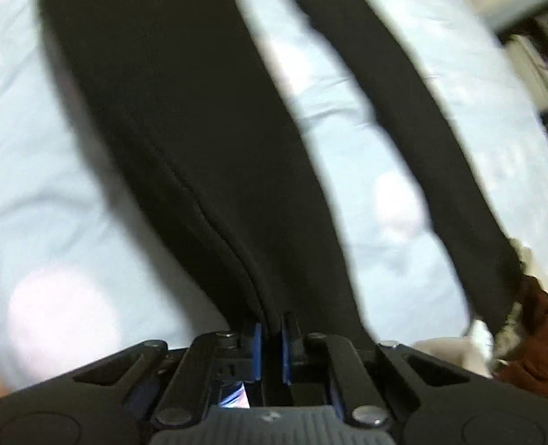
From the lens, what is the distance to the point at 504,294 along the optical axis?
1.167 ft

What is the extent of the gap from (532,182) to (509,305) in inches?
19.83

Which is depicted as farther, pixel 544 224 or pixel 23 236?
pixel 544 224

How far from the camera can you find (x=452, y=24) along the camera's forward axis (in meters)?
0.700

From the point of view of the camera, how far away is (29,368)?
13.8cm

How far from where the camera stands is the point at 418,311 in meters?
0.307

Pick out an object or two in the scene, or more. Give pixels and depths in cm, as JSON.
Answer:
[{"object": "spotted bed", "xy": [57, 225], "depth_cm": 16.7}]

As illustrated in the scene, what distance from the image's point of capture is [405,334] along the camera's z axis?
0.289m

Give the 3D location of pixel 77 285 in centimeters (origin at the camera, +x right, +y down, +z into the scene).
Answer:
(-11.1, 3.4, 16.4)

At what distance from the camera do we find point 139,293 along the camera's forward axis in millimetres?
182

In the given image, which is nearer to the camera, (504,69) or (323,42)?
(323,42)

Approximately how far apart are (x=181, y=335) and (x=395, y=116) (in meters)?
0.320

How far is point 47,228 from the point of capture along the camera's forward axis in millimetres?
164

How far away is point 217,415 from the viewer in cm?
5.5

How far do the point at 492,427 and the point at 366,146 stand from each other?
319 millimetres

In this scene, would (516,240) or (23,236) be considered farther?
(516,240)

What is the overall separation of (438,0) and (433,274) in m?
0.872

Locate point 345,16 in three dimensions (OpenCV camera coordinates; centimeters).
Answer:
(9.4, -27.8, 38.1)
